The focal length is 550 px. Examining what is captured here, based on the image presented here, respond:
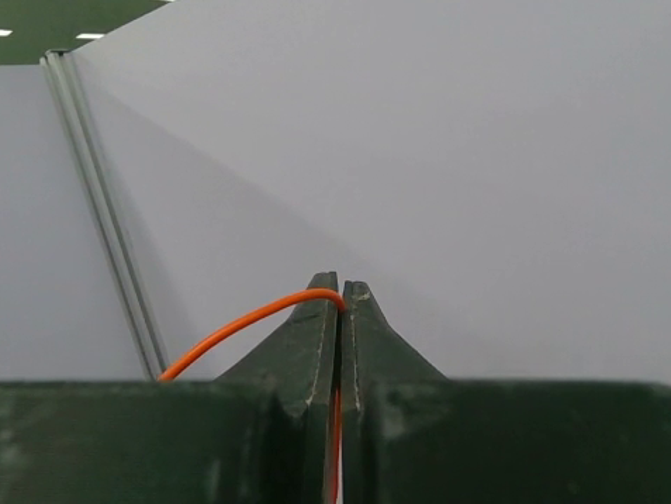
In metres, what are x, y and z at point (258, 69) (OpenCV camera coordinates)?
(-0.091, -0.215, 0.642)

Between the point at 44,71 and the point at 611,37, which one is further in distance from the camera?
the point at 44,71

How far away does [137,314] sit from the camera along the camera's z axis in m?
0.843

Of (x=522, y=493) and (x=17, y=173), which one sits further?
(x=17, y=173)

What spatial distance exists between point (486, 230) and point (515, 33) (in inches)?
7.40

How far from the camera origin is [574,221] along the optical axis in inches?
19.78

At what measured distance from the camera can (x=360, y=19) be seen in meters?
0.559

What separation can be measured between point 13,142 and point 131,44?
0.689ft

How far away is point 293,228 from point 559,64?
34.9cm

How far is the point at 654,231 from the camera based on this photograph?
469mm

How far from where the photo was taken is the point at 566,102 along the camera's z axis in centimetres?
47.9

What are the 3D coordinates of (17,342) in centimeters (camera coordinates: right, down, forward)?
(-40.7, 11.6, 71.7)

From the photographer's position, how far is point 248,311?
75.1 cm

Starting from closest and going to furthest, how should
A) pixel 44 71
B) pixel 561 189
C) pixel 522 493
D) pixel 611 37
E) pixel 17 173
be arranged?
pixel 522 493 < pixel 611 37 < pixel 561 189 < pixel 17 173 < pixel 44 71

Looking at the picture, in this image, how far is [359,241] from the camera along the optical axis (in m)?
0.631

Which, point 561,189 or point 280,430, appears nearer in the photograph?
point 280,430

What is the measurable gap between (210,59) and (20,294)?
1.292 ft

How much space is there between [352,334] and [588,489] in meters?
0.072

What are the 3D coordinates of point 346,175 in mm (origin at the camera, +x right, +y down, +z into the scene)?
(13, -86, 616)

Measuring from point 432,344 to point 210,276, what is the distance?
329 mm

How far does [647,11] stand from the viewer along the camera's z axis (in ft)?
1.405

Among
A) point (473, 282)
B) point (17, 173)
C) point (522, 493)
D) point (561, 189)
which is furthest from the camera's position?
point (17, 173)

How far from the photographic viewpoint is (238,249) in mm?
731
